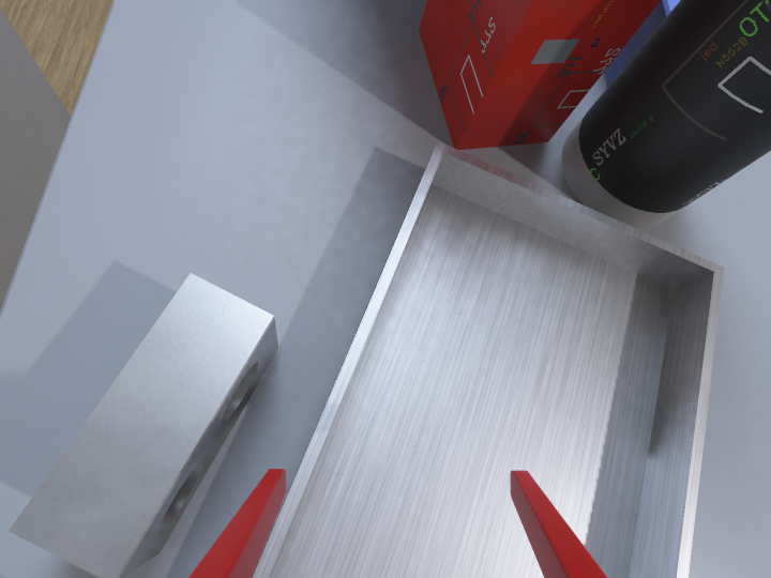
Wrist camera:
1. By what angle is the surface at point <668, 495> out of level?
90 degrees
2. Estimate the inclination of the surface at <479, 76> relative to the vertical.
0 degrees
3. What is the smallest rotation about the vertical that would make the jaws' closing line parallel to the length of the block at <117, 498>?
65 degrees
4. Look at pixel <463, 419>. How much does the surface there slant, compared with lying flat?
0 degrees
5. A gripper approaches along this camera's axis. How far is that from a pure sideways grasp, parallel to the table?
68 degrees
